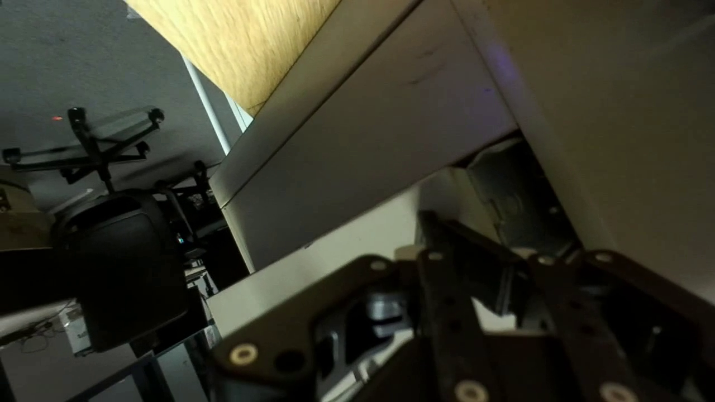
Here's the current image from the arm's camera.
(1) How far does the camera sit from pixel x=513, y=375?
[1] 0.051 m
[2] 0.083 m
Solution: [2] 0.083 m
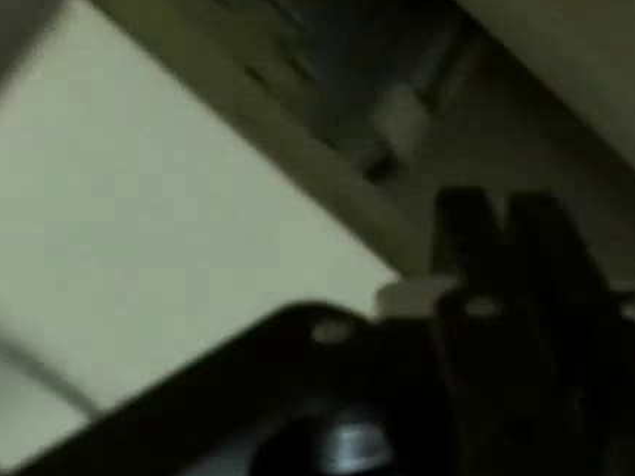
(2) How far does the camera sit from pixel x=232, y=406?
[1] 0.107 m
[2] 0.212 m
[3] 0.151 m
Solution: [1] 0.107 m
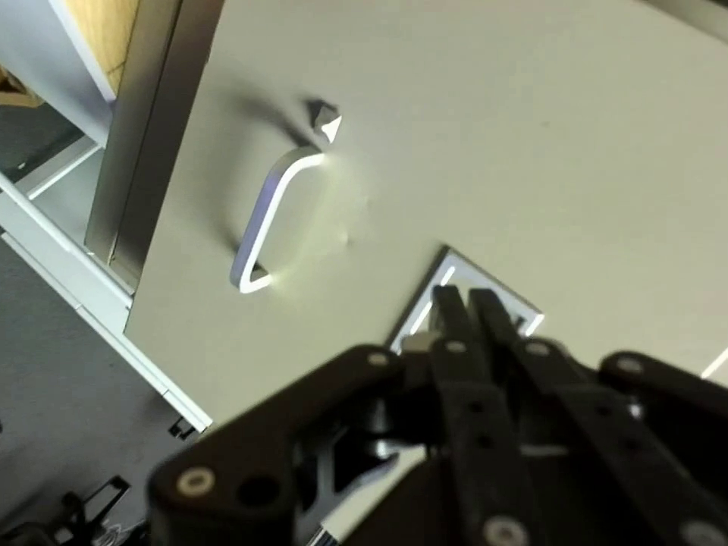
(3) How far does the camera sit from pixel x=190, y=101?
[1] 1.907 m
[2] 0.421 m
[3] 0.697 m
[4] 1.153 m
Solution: [2] 0.421 m
